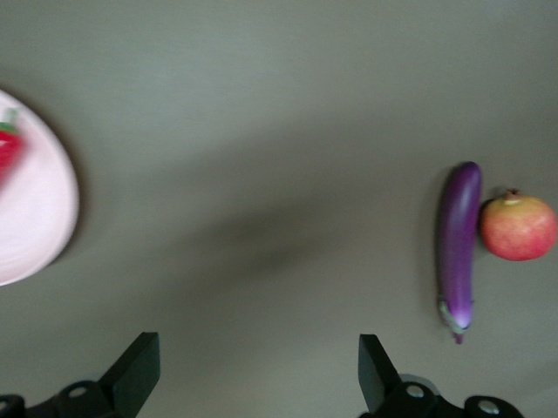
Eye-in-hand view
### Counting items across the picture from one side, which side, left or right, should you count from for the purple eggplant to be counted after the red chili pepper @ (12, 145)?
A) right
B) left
B)

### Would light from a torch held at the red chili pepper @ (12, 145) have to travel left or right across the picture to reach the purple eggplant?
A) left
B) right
B)

